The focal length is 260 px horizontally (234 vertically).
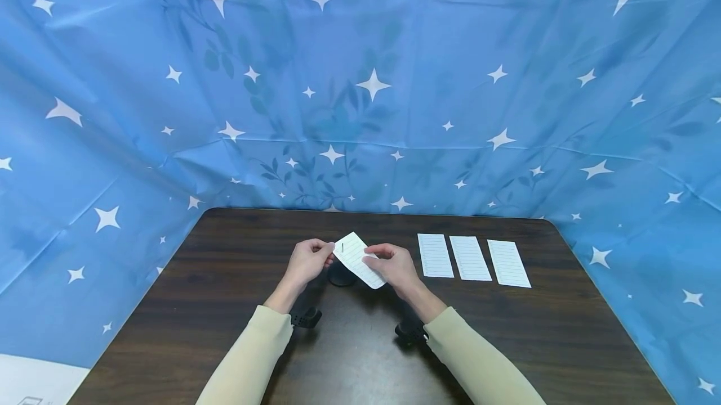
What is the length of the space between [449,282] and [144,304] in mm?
677

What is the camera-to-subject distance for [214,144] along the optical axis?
2.056 feet

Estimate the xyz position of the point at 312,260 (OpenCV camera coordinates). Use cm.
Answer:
(-8.1, 11.8, 48.9)

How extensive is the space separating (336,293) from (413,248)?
22.9 cm

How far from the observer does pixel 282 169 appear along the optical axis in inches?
27.53

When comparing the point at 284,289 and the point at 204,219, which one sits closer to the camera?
the point at 284,289

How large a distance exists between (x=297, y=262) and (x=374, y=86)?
0.39 metres

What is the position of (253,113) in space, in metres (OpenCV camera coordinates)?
(-0.222, -0.215, 0.575)

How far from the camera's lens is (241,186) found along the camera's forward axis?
0.73m

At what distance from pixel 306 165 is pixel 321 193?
0.370 ft

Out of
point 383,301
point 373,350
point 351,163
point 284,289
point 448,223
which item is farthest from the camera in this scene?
point 448,223

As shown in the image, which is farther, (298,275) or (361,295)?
(361,295)

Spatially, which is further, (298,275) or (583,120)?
(583,120)

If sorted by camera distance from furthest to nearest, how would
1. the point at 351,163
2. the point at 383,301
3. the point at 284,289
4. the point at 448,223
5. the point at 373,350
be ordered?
the point at 448,223
the point at 351,163
the point at 383,301
the point at 373,350
the point at 284,289

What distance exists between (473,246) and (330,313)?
0.40 meters

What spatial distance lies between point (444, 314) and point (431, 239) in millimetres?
291

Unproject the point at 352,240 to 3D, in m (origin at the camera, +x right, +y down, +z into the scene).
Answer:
(-0.007, 0.091, 0.567)

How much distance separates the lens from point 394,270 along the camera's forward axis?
1.627 feet

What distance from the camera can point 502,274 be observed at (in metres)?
0.61

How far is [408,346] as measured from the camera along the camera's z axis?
504 millimetres

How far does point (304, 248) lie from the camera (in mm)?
511

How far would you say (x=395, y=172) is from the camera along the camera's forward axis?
0.66 metres

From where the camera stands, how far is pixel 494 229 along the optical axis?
0.73m
